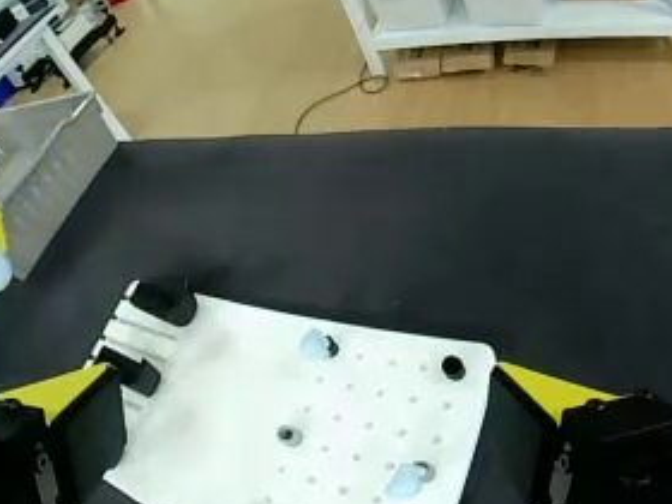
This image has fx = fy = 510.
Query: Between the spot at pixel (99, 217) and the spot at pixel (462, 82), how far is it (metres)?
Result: 1.396 m
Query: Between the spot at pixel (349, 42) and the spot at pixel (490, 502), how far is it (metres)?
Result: 2.067 m
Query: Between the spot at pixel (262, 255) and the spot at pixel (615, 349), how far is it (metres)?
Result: 0.259 m
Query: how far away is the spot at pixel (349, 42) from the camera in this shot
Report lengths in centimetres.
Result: 202.8 cm
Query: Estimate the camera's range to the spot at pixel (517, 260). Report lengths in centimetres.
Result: 30.7 cm
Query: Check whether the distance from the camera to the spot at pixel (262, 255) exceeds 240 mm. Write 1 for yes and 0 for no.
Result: 1
